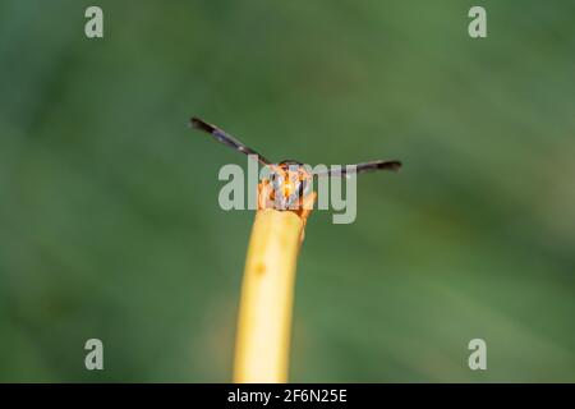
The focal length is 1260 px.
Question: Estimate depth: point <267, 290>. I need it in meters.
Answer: 0.124

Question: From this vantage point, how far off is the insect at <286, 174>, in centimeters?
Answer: 14.1

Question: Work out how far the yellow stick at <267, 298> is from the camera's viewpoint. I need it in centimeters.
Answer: 12.3

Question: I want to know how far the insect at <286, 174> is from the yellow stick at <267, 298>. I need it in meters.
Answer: 0.022

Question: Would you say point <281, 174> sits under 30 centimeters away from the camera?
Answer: Yes.

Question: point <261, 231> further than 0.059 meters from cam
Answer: Yes.

